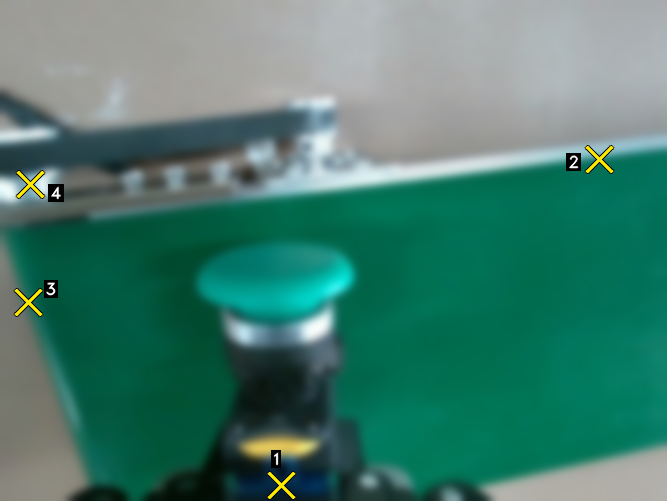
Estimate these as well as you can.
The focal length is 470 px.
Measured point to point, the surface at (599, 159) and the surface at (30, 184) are 19.8cm apart.
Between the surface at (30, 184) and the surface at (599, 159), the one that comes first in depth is the surface at (30, 184).
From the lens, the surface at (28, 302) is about 15.5cm away.
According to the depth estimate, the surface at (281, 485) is 11.0cm from the camera.
